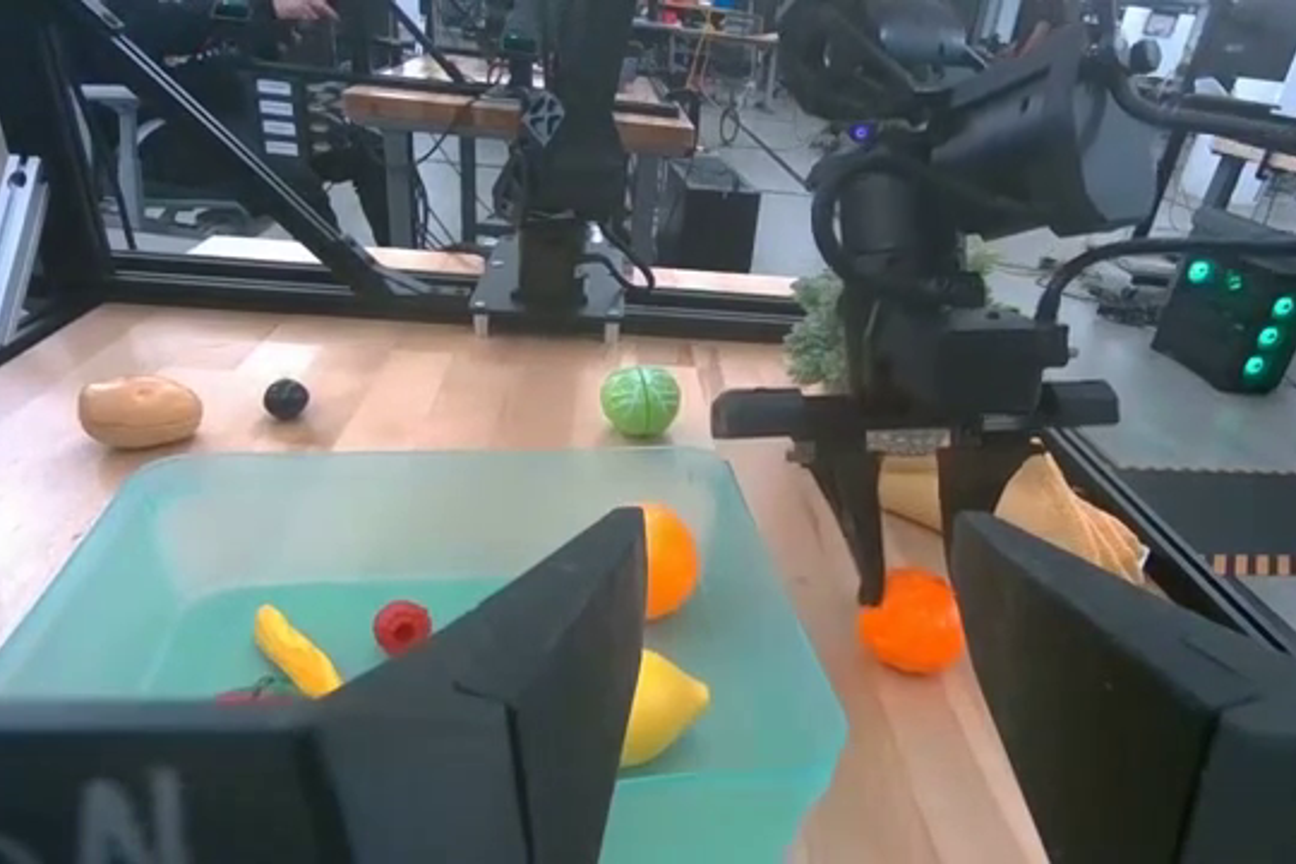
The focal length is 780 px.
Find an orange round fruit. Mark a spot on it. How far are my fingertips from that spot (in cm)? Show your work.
Where the fingertips would meet: at (788, 558), depth ≈ 10.9 cm
Orange round fruit: at (910, 627), depth ≈ 35.4 cm
Forward = object depth - fingertip depth = 35.4 - 10.9 = 24.5 cm
Right of the fingertips ≈ 8.0 cm
Down from the fingertips ≈ 7.4 cm
Straight-line distance = √(forward² + right² + down²) = √(24.5² + 8.0² + 7.4²) = 26.8 cm
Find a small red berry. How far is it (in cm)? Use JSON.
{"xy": [404, 622], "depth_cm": 32.8}
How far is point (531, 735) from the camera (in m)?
0.065
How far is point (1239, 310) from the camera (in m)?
2.993
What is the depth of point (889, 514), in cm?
47.4
